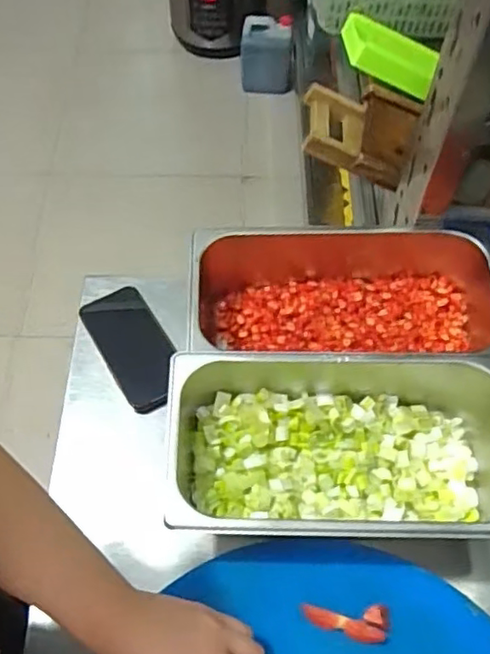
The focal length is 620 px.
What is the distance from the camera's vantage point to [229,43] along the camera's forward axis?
88.82 inches

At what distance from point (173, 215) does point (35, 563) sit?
183.0cm

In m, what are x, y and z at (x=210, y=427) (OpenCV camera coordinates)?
(-0.035, 0.103, 0.620)

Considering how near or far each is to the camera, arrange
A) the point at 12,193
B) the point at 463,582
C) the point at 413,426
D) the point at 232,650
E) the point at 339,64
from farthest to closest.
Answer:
the point at 12,193 > the point at 339,64 > the point at 413,426 > the point at 463,582 > the point at 232,650

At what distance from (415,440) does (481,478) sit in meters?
0.07

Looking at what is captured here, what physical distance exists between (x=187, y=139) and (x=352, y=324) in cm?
159.0

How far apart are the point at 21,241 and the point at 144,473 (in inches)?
77.50

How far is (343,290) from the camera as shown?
0.73m

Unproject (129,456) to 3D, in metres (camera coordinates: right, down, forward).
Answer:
(-0.124, 0.140, 0.647)

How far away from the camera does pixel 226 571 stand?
1.769 feet

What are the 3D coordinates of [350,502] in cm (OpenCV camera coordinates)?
(10.3, 17.3, 59.5)

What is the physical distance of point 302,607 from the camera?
51.9cm

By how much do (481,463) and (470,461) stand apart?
12 millimetres

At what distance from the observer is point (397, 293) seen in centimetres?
72.8

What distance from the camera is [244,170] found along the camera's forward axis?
6.616 ft

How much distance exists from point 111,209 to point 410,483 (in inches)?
70.53

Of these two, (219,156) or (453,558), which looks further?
(219,156)

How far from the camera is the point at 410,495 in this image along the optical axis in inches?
23.66

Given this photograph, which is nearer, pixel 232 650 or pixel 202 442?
pixel 232 650

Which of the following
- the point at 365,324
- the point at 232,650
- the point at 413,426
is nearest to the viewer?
the point at 232,650

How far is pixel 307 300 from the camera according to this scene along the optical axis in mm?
723

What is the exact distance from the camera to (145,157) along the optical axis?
213.0cm

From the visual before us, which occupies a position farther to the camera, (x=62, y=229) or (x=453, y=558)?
(x=62, y=229)
